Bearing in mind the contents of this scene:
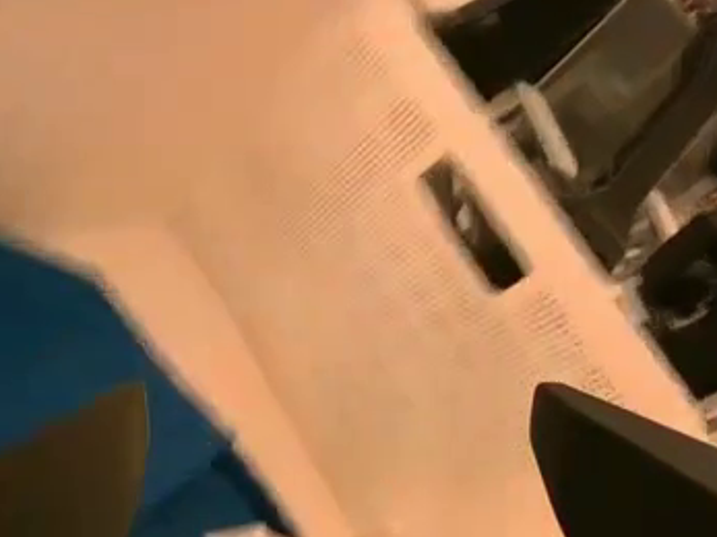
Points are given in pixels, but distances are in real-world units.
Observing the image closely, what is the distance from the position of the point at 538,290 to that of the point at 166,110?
21.9cm

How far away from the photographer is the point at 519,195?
0.36 meters

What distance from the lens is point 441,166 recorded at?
1.235ft

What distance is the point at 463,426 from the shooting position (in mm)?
375

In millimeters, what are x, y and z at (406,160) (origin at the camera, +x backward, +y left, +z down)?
(-384, -25, -61)

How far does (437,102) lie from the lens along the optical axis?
14.80 inches

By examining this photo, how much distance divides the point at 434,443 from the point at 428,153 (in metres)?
0.16

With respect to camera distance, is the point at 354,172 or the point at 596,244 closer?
the point at 354,172

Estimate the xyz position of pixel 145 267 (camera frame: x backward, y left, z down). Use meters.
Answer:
(-0.415, 0.136, -0.001)

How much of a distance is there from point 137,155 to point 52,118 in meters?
0.07

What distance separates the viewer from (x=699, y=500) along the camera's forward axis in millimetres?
74

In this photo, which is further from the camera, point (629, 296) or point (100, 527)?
point (629, 296)

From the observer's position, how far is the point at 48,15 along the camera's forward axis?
0.847 feet

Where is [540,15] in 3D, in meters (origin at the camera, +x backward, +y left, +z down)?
(-0.451, -0.115, -0.163)

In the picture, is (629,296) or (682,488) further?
(629,296)

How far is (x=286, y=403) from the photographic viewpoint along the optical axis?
0.43 meters

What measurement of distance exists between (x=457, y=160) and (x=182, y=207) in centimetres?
18.9

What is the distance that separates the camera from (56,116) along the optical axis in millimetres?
305

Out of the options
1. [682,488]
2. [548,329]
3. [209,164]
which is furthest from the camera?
[209,164]

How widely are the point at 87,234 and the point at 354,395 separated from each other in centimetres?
19.0

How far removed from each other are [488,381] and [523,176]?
0.11m

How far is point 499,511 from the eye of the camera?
366 millimetres

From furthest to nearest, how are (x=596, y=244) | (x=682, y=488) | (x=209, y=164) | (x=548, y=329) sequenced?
(x=596, y=244) > (x=209, y=164) > (x=548, y=329) > (x=682, y=488)
